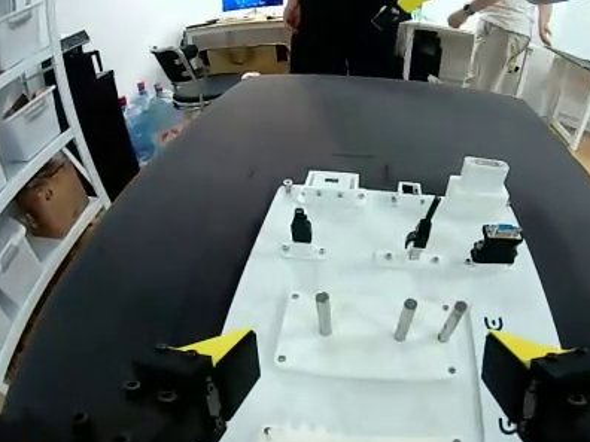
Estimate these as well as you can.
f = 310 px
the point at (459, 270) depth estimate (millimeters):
231
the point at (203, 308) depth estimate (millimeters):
239
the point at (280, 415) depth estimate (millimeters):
165
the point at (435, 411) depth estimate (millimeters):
151
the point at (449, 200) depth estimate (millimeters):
278
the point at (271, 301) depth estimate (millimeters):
233
